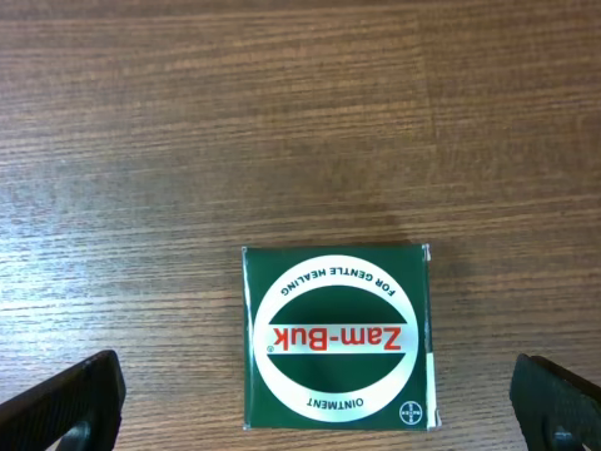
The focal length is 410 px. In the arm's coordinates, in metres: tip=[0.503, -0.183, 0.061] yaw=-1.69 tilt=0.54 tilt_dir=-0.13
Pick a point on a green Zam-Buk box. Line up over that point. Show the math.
Green Zam-Buk box: at (338, 338)
Spot straight below the gripper: (327, 337)
Offset right in the picture ≈ 0.004 m
Offset up in the picture ≈ -0.001 m
Picture right, in the arm's axes = (cos(yaw), sin(yaw)) = (cos(-1.69), sin(-1.69)) = (-0.119, -0.993)
Picture up, in the arm's axes = (-sin(yaw), cos(yaw)) = (0.993, -0.119)
Move = offset right × picture right + offset up × picture up = 0.004 × (-0.119, -0.993) + (-0.001) × (0.993, -0.119) = (-0.001, -0.004) m
New position = tip + move = (0.503, -0.183) + (-0.001, -0.004) = (0.502, -0.187) m
Distance to move = √((-0.001)² + (-0.004)²) = 0.004 m
Lined up already (within 0.02 m)? 0.004 < 0.02, so yes
